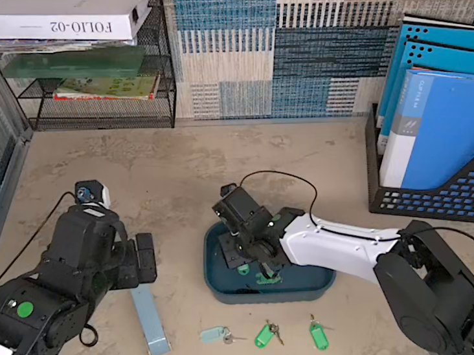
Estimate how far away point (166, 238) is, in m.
1.034
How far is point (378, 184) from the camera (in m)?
1.009
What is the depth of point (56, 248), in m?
0.518
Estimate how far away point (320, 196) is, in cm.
109.2
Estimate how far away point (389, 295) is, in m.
0.559
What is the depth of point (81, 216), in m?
0.528
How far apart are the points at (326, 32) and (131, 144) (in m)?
0.524
